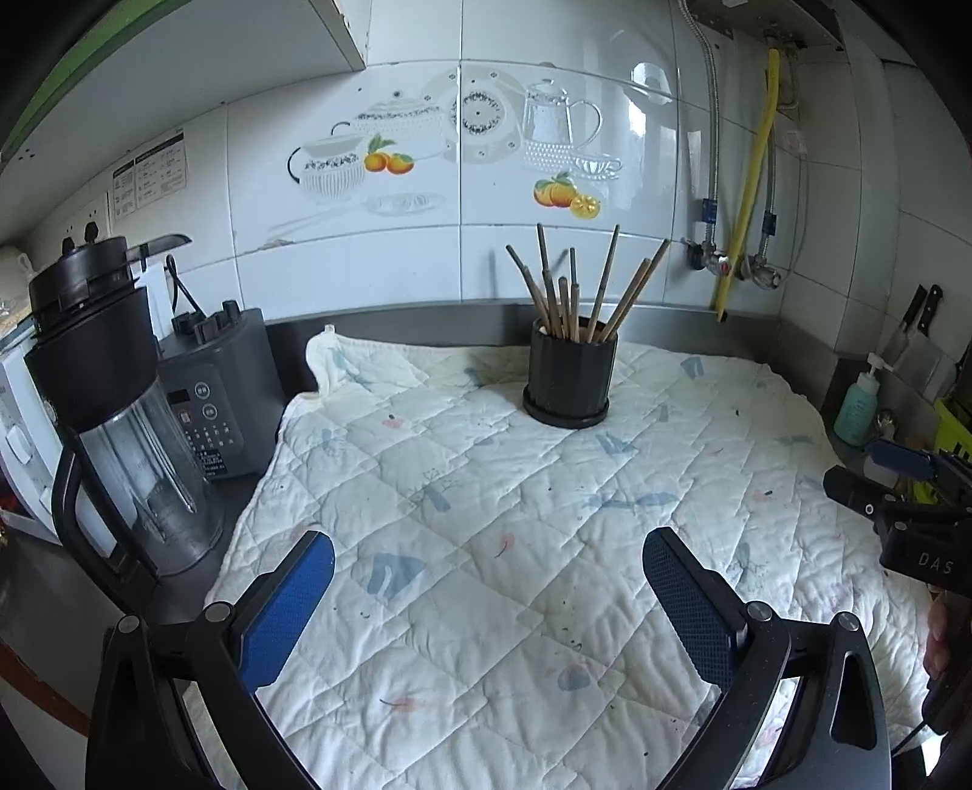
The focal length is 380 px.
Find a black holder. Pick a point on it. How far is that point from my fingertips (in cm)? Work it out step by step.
Where the fingertips would meet: pixel (485, 519), depth ≈ 13.1 cm
Black holder: pixel (568, 382), depth ≈ 42.5 cm
Ahead = object depth - fingertip depth = 42.5 - 13.1 = 29.4 cm
Right of the fingertips ≈ 9.6 cm
Down from the fingertips ≈ -8.1 cm
Straight-line distance = √(ahead² + right² + down²) = √(29.4² + 9.6² + (-8.1)²) = 32.0 cm
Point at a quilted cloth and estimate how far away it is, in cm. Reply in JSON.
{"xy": [491, 637], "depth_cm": 23.1}
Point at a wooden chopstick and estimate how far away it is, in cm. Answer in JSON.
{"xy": [599, 300], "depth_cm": 41.9}
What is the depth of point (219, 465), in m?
0.342
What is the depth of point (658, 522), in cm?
31.8
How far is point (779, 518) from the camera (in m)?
0.302
